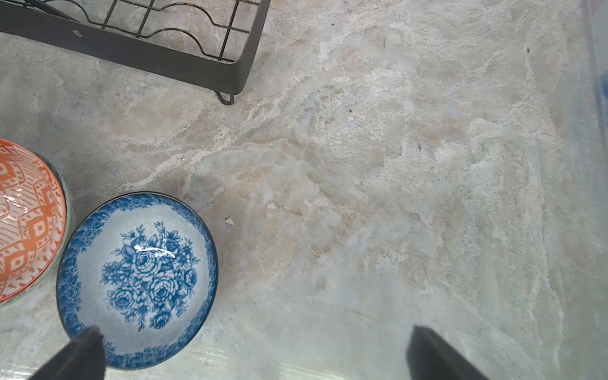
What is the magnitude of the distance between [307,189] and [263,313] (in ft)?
0.37

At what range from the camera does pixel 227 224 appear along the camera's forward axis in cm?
30.1

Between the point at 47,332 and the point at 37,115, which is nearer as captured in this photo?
the point at 47,332

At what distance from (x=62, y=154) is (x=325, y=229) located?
26.7 cm

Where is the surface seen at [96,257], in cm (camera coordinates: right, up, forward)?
(-17.1, -5.2, 24.9)

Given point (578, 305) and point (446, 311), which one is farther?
point (578, 305)

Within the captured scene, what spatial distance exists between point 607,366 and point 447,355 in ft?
1.14

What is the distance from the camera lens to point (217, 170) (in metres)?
0.31

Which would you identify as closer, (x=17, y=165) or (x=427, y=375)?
(x=427, y=375)

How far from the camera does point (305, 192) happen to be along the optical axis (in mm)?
320

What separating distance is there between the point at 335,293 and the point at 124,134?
251mm

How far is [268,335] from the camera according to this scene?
11.36 inches

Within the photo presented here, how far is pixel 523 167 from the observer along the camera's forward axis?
36.3cm

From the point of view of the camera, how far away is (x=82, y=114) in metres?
0.30

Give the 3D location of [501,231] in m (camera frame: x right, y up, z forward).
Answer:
(0.185, -0.035, 0.344)

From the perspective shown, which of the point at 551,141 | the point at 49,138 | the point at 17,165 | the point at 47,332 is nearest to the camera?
the point at 17,165

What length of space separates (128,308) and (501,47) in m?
0.47

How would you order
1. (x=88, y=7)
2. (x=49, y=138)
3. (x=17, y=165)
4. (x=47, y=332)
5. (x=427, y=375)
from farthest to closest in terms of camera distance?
(x=88, y=7)
(x=49, y=138)
(x=47, y=332)
(x=17, y=165)
(x=427, y=375)

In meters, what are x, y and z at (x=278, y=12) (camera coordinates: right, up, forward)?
(-0.031, 0.194, 0.357)

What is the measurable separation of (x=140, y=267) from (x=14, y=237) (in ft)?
0.34

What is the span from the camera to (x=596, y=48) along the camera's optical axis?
0.47m

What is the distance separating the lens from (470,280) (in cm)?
32.9

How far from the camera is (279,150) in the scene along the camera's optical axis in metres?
0.32
